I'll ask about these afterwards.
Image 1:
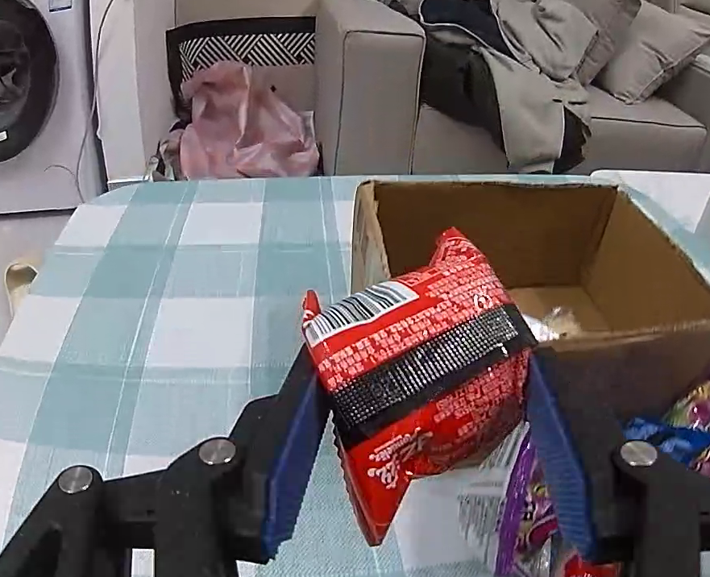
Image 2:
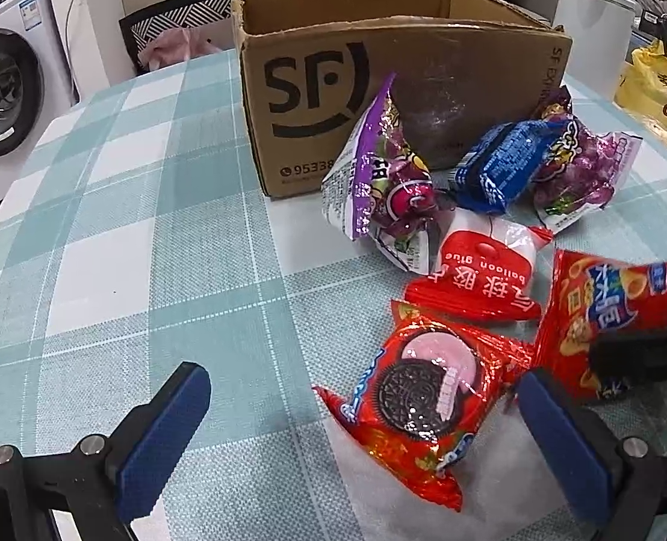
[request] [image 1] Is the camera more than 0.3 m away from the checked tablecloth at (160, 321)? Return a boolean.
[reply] true
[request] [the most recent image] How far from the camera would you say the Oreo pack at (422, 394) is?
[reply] 0.150 m
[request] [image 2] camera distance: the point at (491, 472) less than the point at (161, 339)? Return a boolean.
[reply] true
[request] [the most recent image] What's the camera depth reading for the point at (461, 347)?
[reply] 0.160 m
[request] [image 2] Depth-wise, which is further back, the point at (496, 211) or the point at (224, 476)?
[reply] the point at (496, 211)
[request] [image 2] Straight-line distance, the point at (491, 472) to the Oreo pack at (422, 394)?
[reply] 0.064 m
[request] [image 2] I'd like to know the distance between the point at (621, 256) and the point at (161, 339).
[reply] 0.351 m
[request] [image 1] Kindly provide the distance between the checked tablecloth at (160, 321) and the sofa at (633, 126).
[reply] 1.717 m
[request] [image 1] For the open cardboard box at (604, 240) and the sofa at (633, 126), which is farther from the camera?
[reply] the sofa
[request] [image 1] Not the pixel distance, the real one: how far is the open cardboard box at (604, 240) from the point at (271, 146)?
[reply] 1.647 m
